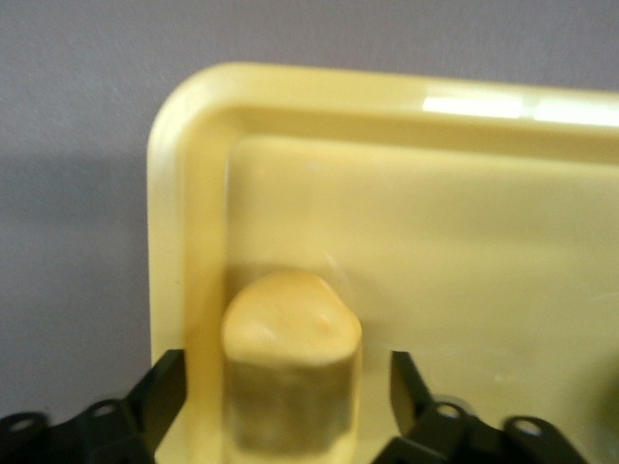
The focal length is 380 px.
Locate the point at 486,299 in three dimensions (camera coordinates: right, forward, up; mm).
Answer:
(83, 178, -30)

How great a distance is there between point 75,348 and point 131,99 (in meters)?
0.134

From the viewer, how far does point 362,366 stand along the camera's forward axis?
19.0 centimetres

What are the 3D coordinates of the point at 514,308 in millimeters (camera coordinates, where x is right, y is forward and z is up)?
(97, 179, -35)

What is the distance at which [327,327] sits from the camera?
16.6 cm

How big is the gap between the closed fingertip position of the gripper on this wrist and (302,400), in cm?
1.4

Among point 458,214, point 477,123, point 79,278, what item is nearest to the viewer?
point 477,123

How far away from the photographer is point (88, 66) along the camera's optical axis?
6.62 inches

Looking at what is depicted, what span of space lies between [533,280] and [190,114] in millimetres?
172

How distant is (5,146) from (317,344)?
176 mm

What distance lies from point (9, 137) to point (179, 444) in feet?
0.569

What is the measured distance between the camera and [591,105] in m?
0.144

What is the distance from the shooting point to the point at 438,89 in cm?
14.5

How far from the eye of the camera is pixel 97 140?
0.575 feet

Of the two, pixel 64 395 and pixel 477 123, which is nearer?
pixel 477 123

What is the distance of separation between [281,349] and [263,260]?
4.3 centimetres

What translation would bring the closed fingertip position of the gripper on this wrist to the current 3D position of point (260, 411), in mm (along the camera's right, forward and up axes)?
(-14, 8, -19)

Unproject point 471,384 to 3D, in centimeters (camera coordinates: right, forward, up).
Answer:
(8.0, 18.8, -7.5)

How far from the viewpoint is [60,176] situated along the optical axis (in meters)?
0.180

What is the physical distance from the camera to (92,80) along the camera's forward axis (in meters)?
0.169

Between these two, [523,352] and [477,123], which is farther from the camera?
[523,352]

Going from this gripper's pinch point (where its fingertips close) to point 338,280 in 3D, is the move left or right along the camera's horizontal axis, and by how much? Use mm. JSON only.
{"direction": "right", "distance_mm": 23}

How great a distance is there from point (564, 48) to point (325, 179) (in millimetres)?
113

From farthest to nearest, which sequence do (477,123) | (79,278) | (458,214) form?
(79,278)
(458,214)
(477,123)

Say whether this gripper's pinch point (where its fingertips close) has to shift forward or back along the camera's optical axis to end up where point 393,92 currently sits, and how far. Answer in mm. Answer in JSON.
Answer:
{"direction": "back", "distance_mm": 18}

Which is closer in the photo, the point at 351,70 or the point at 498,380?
the point at 351,70

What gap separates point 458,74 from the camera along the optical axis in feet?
0.524
